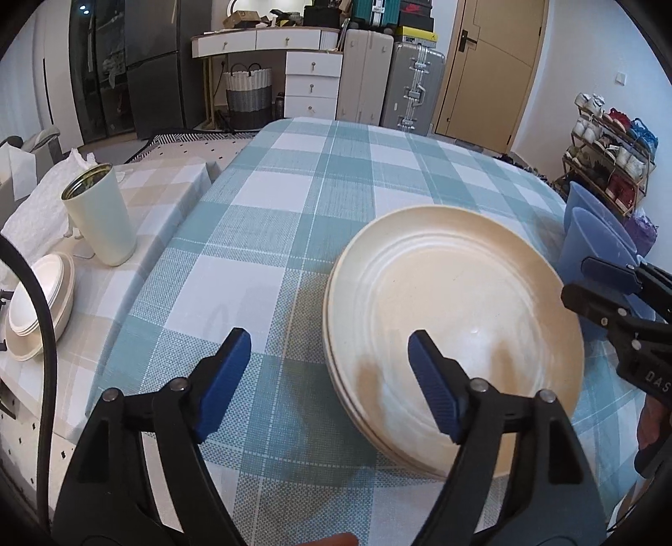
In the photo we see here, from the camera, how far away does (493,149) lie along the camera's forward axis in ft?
8.201

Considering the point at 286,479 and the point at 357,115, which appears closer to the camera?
the point at 286,479

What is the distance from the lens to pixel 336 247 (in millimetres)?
266

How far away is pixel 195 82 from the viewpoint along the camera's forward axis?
5.496ft

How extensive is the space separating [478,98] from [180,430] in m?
3.225

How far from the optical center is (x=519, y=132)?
2229mm

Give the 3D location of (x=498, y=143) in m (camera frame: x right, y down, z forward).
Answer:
(2.087, -1.474, 2.426)

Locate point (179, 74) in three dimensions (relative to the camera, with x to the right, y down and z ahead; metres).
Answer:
(-1.262, -1.573, 1.437)

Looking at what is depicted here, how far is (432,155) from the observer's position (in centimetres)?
49.5

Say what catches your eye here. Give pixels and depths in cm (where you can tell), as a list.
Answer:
- blue checked tablecloth [294, 210]: 30.4 cm
- plate [29, 302]
- pale green tumbler [101, 214]

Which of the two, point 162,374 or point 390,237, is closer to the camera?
point 162,374

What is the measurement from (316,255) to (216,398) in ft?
0.636

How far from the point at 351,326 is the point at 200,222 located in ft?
0.715

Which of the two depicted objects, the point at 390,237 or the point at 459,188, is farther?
the point at 459,188

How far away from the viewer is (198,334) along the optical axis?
0.183 metres

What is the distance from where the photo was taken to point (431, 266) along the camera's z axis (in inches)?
9.05

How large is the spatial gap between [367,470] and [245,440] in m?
0.083

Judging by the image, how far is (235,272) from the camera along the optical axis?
0.231 m
